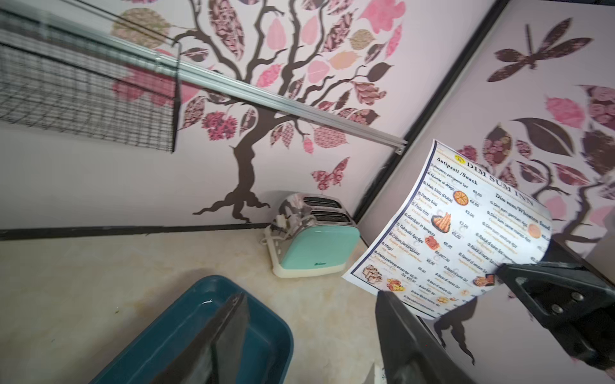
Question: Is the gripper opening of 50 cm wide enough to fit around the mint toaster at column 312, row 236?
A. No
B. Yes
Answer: B. Yes

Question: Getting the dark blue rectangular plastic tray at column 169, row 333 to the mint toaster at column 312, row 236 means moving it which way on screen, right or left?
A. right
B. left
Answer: A. right

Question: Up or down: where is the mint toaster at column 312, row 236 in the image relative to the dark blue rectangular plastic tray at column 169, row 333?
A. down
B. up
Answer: B. up

